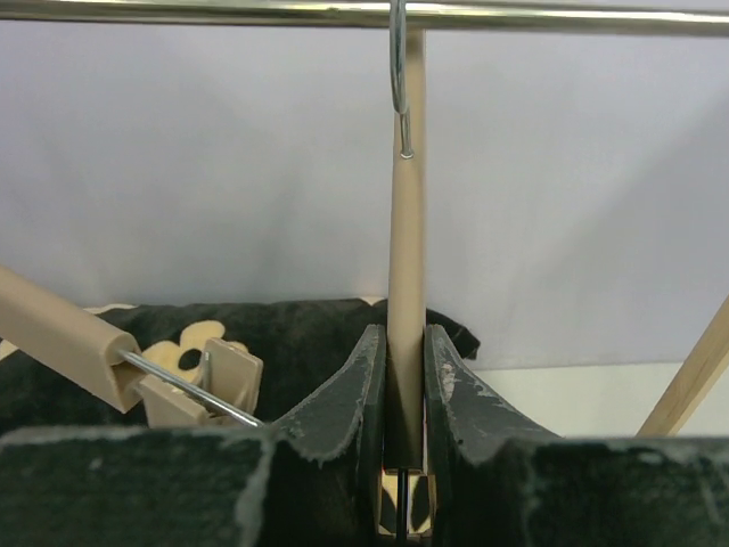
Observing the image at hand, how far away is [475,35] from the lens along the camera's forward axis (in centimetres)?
46.2

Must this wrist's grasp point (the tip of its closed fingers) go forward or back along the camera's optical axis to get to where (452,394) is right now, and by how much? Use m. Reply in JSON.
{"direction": "back", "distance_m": 0.058}

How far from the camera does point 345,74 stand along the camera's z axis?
0.485 m

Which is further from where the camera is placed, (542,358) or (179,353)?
(542,358)

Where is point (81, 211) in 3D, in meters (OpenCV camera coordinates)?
(-0.308, -0.068, 0.571)

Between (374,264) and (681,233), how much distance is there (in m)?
0.413

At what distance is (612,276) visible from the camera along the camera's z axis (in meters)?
0.658

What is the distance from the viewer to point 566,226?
0.606m

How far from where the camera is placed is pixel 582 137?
0.531 meters

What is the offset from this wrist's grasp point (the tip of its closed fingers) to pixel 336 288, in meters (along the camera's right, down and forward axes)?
(-0.048, 0.001, 0.503)

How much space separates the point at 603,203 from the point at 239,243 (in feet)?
1.468

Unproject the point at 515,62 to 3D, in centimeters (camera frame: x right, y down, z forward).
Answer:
(15.1, -21.1, 47.8)

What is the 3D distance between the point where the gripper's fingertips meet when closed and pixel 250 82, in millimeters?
416

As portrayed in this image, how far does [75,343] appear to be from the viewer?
0.549ft

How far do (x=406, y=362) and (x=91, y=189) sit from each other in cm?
53.6

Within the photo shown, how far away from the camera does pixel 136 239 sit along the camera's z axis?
0.595 m

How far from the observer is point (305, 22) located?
0.158 metres

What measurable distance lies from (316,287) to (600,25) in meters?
0.510

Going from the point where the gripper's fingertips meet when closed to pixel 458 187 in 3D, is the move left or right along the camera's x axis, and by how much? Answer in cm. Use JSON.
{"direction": "right", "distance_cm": 9.7}

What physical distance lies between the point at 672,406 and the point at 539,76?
338 mm

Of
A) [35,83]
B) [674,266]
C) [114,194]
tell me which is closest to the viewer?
[35,83]

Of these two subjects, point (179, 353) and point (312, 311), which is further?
point (312, 311)

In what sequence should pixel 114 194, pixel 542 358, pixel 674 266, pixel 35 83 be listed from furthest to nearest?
pixel 542 358
pixel 674 266
pixel 114 194
pixel 35 83

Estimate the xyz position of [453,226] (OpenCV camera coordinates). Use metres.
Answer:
(0.111, -0.058, 0.601)

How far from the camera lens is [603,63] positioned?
480 millimetres

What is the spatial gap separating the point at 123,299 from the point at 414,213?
594 millimetres
